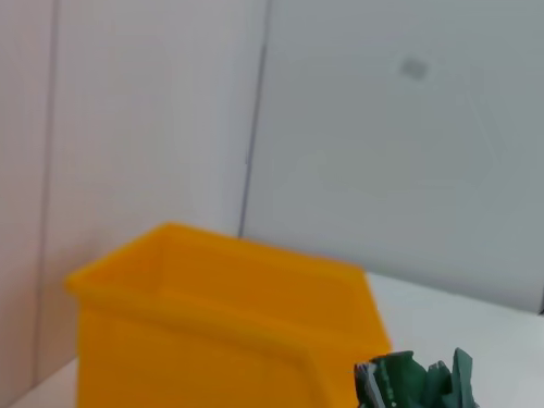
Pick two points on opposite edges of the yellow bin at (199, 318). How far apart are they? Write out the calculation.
True size ~ 22.8 cm
Edges: (81, 316), (378, 316)
Size in the image = 378 - 81 = 297 px
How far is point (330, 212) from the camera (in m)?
0.882
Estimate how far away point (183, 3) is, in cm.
64.1
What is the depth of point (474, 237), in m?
0.836
